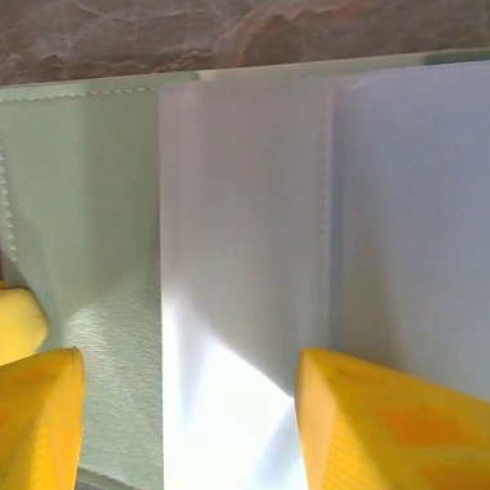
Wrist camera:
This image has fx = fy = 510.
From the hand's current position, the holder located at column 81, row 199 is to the left.
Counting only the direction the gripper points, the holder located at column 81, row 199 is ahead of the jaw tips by 42 mm.
